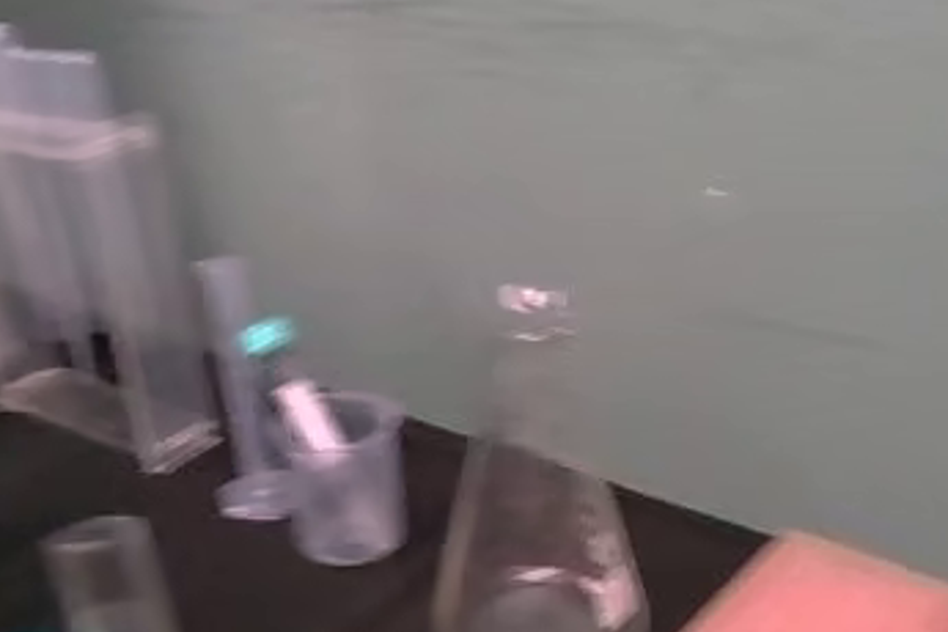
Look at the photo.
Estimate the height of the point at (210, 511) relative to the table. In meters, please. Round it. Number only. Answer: 0.00
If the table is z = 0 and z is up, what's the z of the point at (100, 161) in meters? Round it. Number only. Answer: 0.17
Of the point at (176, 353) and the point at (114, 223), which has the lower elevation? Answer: point at (176, 353)
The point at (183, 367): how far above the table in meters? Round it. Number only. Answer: 0.05
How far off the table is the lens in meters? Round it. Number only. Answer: 0.31
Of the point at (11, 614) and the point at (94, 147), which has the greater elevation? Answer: point at (94, 147)
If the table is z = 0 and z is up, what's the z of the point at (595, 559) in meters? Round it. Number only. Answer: 0.06
